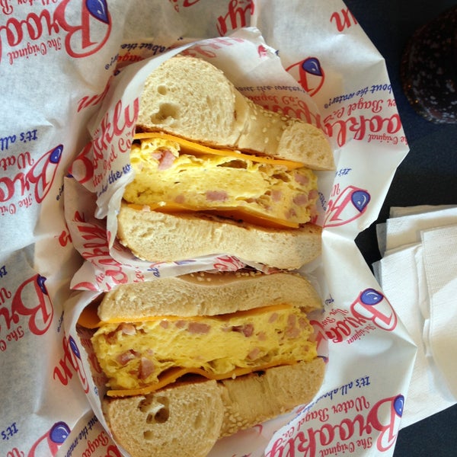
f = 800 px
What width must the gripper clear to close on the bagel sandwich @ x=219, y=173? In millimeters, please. 108 mm
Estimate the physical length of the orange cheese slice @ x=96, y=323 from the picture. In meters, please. 0.104 m
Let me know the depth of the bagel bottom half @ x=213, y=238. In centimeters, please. 38.2 cm
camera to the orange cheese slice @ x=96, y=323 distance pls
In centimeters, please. 38.4 cm
